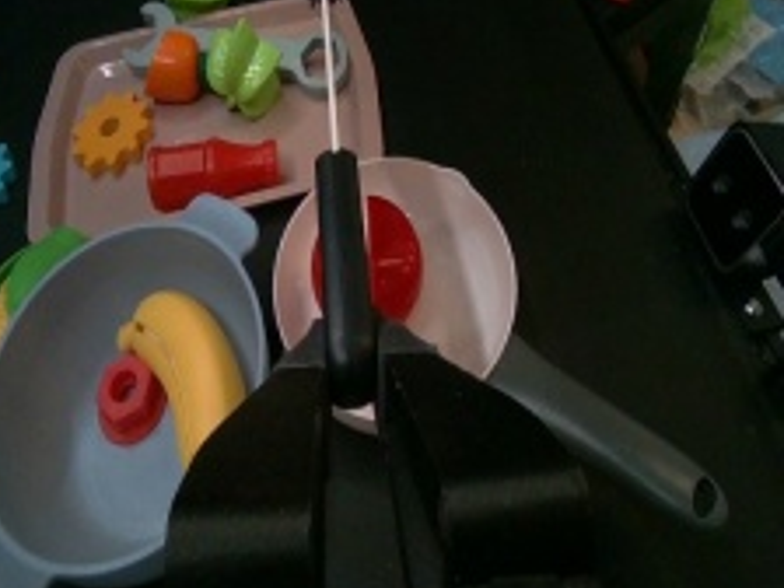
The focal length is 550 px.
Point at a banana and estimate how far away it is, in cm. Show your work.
Position in the image: (173, 334)
Edges: (163, 382), (230, 345)
Size in the image = √((230 − 163)² + (382 − 345)²) = 77 px
Actual size ≈ 3.2 cm
Depth = focal length × actual size ÷ size in the image = 550 × 3.2 ÷ 77 = 22.9 cm
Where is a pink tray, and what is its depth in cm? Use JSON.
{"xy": [61, 190], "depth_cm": 33.4}
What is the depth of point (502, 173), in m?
0.317
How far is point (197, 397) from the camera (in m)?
0.226
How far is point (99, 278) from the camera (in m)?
0.256
